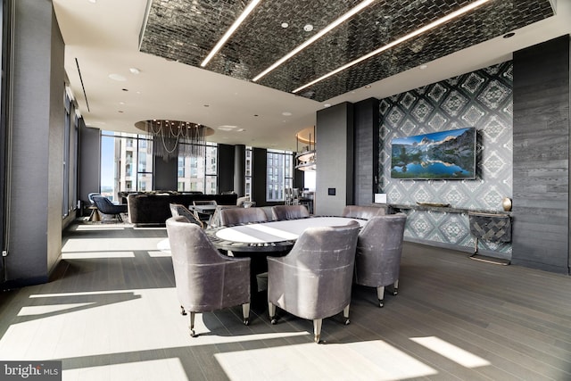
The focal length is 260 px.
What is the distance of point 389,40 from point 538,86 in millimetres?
2600

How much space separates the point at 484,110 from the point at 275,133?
7.44 m

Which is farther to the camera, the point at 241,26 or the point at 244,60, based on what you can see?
the point at 244,60

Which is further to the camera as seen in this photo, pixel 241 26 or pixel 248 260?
pixel 241 26

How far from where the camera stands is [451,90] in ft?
18.0

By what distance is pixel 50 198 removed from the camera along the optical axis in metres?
3.56

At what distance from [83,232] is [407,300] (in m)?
7.73

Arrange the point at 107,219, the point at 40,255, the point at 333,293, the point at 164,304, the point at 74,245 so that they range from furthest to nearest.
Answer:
1. the point at 107,219
2. the point at 74,245
3. the point at 40,255
4. the point at 164,304
5. the point at 333,293

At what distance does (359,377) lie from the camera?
68.3 inches

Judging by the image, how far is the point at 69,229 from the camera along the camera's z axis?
23.7ft

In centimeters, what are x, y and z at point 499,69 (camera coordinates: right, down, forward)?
(390, -222, 484)

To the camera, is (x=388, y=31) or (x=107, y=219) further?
(x=107, y=219)

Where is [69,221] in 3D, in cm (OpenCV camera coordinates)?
(-636, 92, 778)

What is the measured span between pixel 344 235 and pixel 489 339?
1.52 meters

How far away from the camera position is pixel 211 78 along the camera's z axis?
545cm

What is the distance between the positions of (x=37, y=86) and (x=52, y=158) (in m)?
0.90

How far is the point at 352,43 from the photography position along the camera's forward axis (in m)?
3.90

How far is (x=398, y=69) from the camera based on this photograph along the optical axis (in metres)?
4.76

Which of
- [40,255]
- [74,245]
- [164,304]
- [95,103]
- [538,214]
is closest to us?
[164,304]

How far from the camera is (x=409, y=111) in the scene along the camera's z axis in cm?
623

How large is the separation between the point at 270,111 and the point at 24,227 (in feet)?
20.0

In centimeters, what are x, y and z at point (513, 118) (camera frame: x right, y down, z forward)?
(385, -122, 447)

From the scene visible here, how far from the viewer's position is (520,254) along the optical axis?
4.37 m
